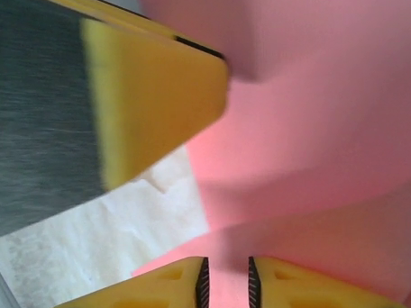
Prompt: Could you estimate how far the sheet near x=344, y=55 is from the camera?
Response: I'd estimate 7.8 centimeters.

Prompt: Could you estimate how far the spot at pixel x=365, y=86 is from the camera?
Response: I'd estimate 7.6 centimeters.

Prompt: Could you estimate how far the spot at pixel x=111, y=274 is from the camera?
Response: I'd estimate 21.8 centimeters.

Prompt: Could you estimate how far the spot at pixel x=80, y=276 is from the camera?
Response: I'd estimate 26.4 centimeters.

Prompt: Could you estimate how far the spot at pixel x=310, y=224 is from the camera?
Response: I'd estimate 9.6 centimeters.

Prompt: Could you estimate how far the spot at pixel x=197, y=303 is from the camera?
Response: I'd estimate 8.7 centimeters.

